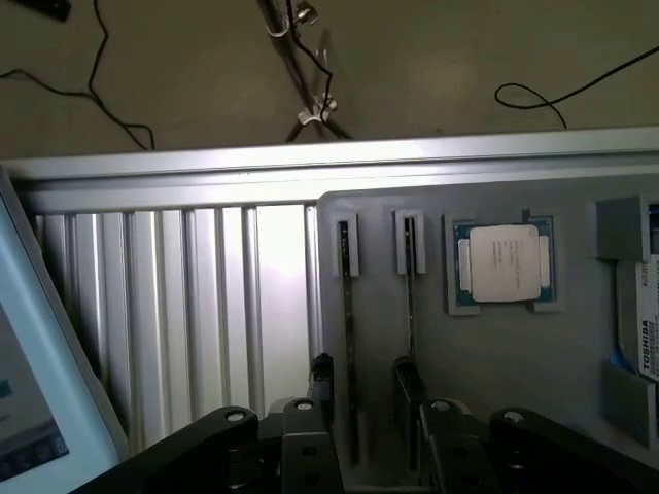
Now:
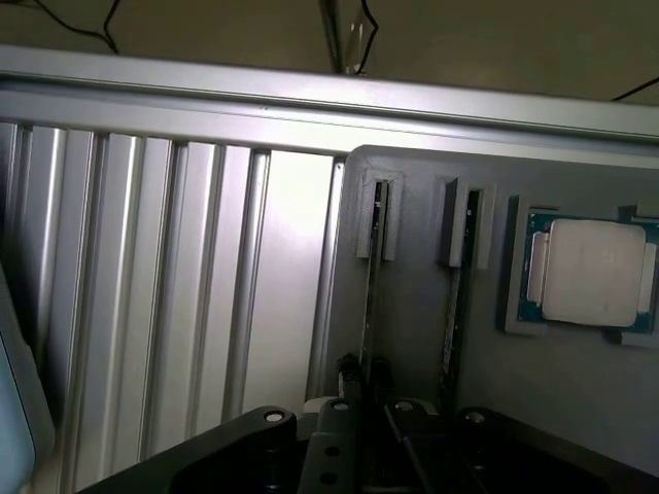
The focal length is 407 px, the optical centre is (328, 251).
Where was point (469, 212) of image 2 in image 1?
[407, 233]
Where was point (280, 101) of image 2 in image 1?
[257, 168]
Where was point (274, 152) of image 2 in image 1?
[259, 207]
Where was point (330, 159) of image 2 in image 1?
[301, 205]
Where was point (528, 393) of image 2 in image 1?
[476, 359]
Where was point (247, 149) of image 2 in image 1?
[238, 208]
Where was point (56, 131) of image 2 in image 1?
[93, 215]
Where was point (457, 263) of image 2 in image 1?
[404, 272]
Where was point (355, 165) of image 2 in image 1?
[323, 208]
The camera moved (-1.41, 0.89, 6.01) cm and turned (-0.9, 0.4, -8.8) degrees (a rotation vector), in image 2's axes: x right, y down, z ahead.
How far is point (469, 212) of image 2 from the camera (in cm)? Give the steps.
In image 1: (407, 233)
Lens distortion: small
With the camera's turn undone = (407, 233) rotated by (0.9, -0.4, 8.8) degrees = (406, 239)
Parallax in x = 406 - 469 = -63 px
Pixels from centre = 406 - 328 = 78 px
Depth = (focal length * move right - pixels from centre * move ahead) / parallax = (407 * (-1.41) - 78 * 6.01) / (-63) = (-573.87 - 468.78) / (-63) = -1042.65 / (-63) = 16.6 cm
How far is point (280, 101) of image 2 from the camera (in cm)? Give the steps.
In image 1: (257, 168)
Lens distortion: small
With the camera's turn undone = (257, 168) rotated by (0.9, -0.4, 8.8) degrees = (268, 151)
Parallax in y = 151 - 101 = 50 px
Pixels from centre = 151 - 251 = -100 px
Depth = (focal length * move down - pixels from centre * move ahead) / parallax = (407 * 0.89 - (-100) * 6.01) / 50 = (362.23 - (-601)) / 50 = 963.23 / 50 = 19.3 cm
